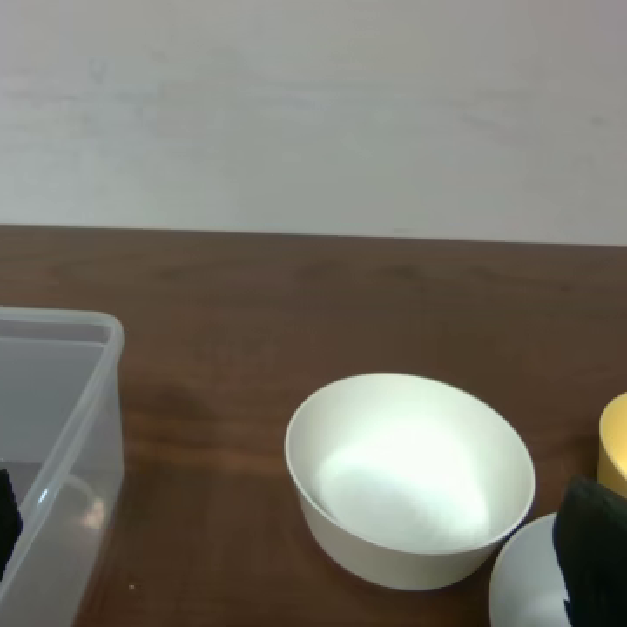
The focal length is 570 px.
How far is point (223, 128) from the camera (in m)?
0.538
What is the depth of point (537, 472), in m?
0.327
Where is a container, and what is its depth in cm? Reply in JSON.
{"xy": [408, 458], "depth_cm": 32.9}
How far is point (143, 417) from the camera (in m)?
0.365
